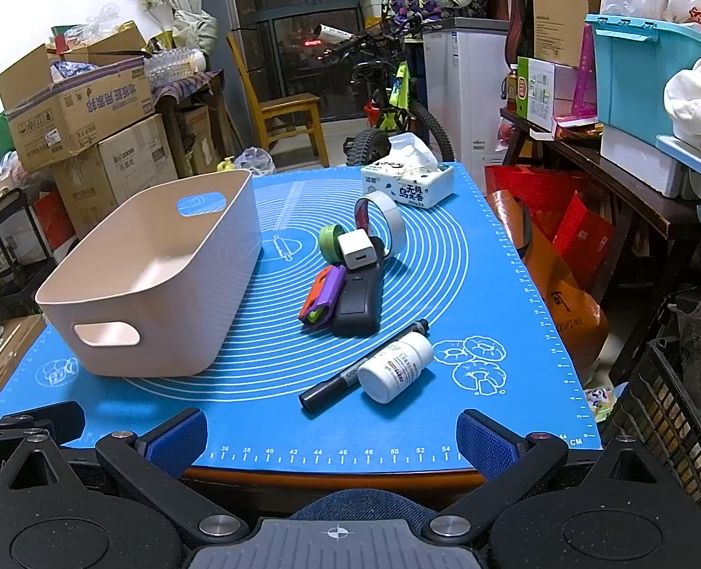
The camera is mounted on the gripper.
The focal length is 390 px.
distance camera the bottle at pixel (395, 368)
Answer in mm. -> 305 mm
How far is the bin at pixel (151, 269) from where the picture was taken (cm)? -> 55.3 cm
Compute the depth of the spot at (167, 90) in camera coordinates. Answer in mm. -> 1230 mm
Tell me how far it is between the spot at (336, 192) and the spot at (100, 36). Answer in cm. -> 172.0 cm
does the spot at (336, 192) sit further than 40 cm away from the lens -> yep
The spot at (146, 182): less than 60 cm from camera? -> nope
